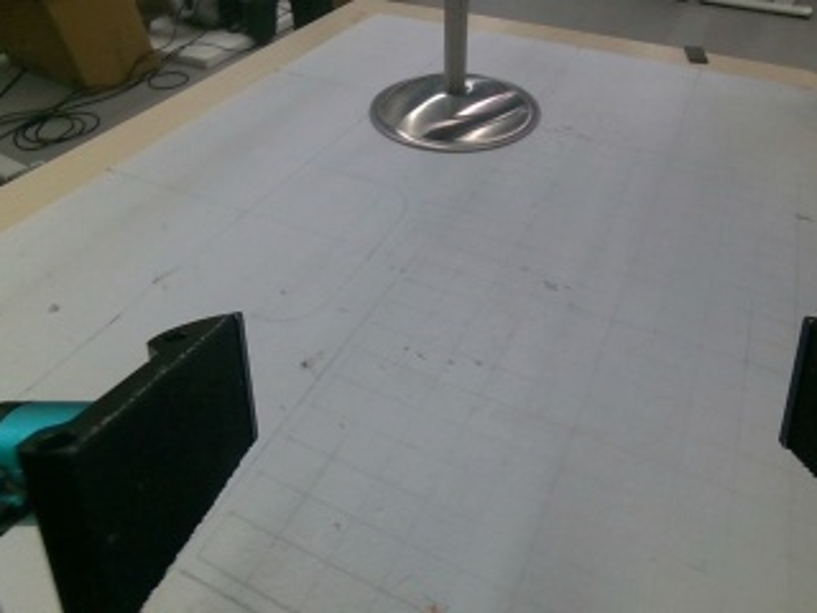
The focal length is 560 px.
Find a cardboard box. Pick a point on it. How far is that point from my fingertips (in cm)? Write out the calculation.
Where the fingertips would meet: at (509, 343), depth ≈ 11.4 cm
Cardboard box: at (77, 42), depth ≈ 186.6 cm
Forward = object depth - fingertip depth = 186.6 - 11.4 = 175.2 cm
Right of the fingertips ≈ -131.6 cm
Down from the fingertips ≈ -90.6 cm
Distance = √(forward² + right² + down²) = √(175.2² + (-131.6)² + (-90.6)²) = 237.1 cm
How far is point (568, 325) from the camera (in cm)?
30.7
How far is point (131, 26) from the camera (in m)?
1.984
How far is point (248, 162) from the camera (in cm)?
42.5
